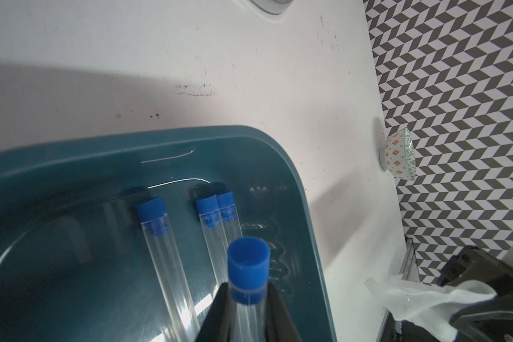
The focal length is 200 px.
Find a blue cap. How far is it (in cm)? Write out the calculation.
Position in the image: (248, 247)
Endpoints: (228, 270), (268, 270)
Apparent span = 268 - 228 = 40 px
Physical span ≈ 1.4 cm
Depth = focal length × physical span / apparent span = 200 × 1.4 / 40 = 7.0 cm
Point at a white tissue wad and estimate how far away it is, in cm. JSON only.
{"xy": [418, 303], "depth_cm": 18.2}
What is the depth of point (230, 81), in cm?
19.2
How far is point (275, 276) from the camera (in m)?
0.166
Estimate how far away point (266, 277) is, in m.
0.074
